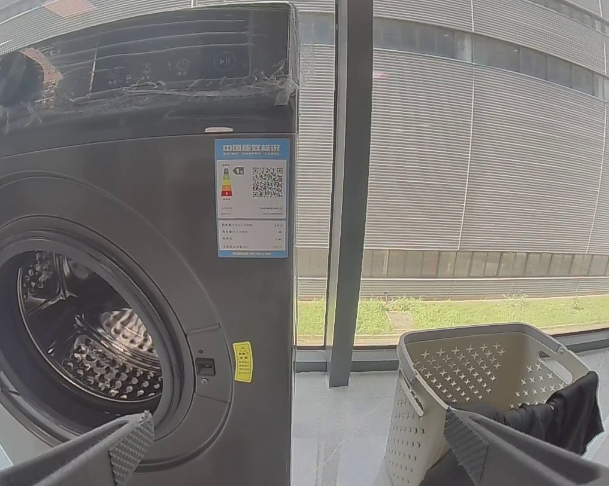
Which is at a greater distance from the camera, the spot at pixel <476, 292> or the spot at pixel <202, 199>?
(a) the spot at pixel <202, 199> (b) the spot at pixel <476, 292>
b
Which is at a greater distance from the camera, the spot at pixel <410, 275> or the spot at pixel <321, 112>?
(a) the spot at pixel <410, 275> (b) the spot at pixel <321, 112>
a
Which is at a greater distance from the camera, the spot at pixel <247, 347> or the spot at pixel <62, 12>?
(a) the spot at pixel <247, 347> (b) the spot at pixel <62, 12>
b
